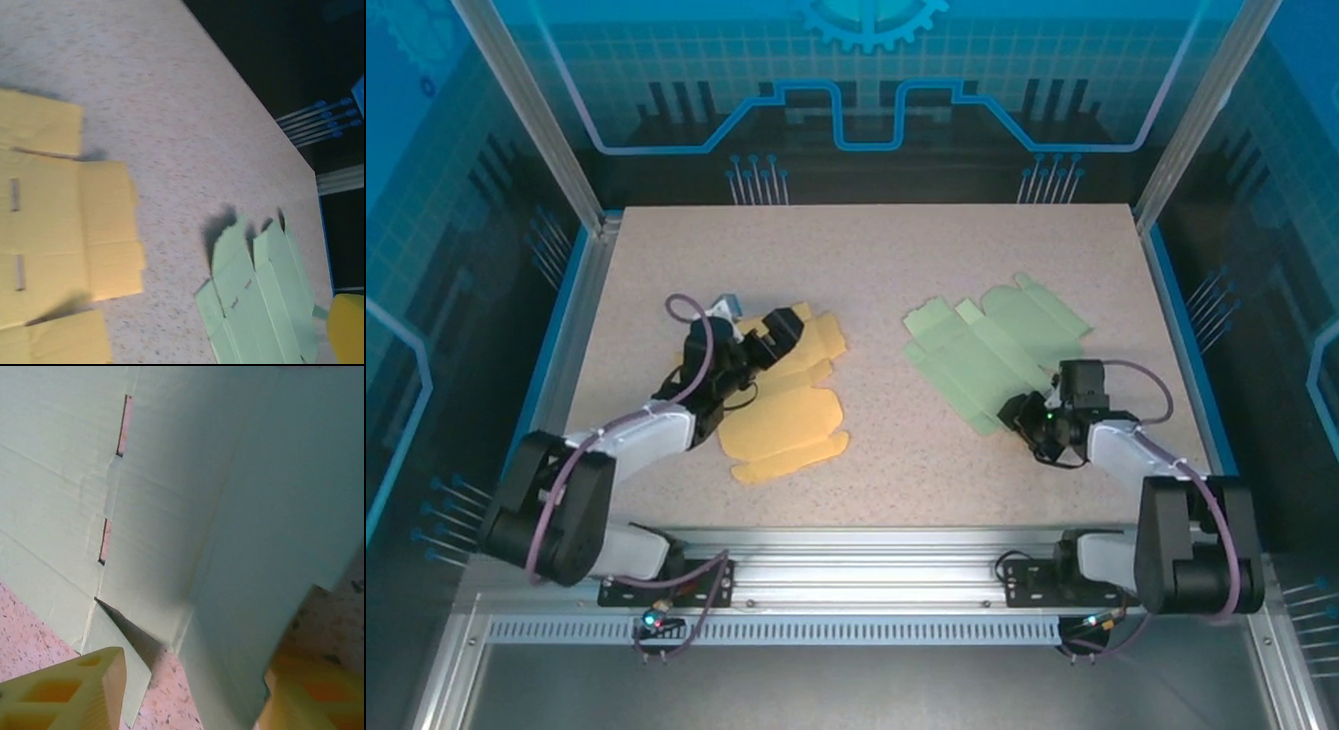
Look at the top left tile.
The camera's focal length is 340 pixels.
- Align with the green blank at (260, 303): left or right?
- I'd say right.
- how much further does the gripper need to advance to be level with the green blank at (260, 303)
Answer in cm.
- Still 24.3 centimetres.
